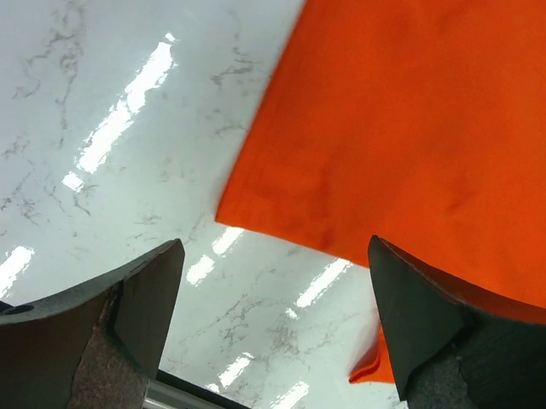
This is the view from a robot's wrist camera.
Please report the distance between the lens and pixel column 94, row 66. Measure in centimetres. Answer: 17.2
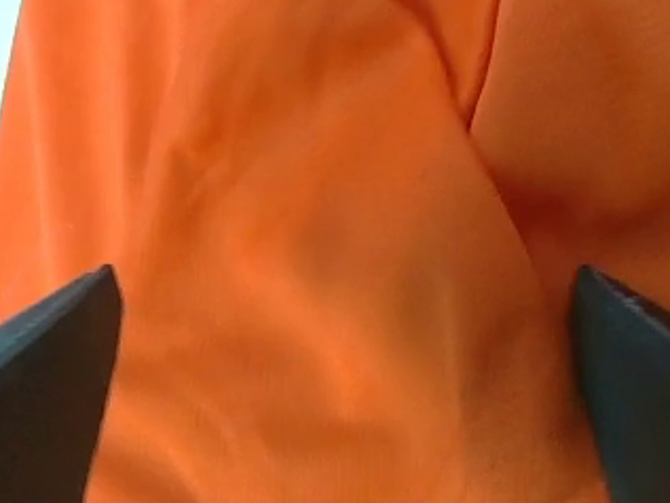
Please report the distance between the lens and pixel column 144, row 163. Measure in centimetres. Answer: 18.7
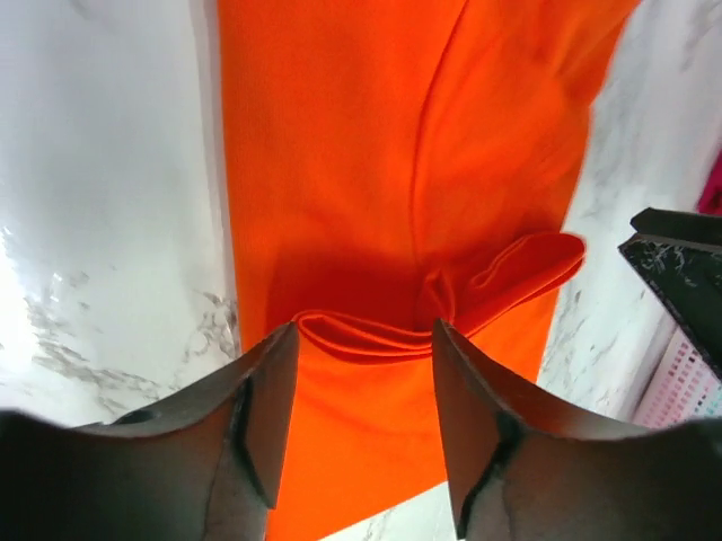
Please report the distance between the lens and pixel column 257, row 167. Measure in centimetres. Answer: 17.8
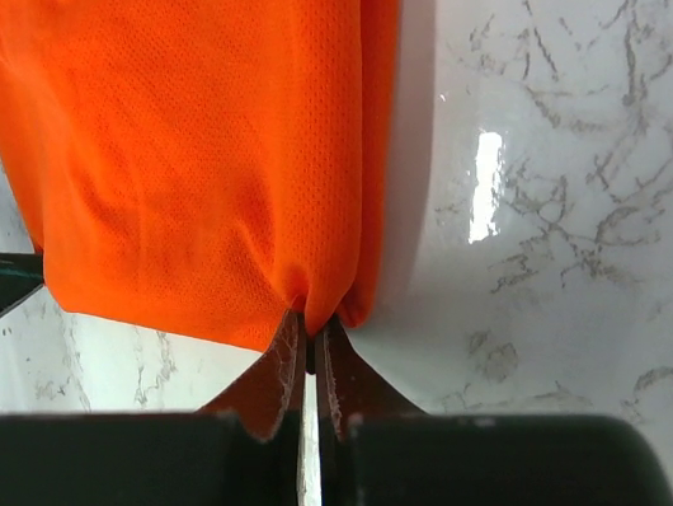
Please report the distance between the lens and pixel column 263, row 333. Measure in centimetres. Answer: 15.7
